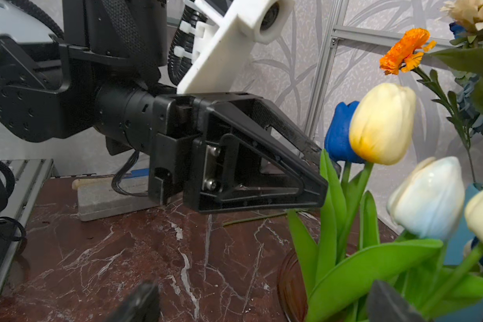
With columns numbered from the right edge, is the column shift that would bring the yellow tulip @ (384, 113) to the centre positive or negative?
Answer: positive
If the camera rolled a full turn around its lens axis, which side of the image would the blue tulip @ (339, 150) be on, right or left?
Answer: right
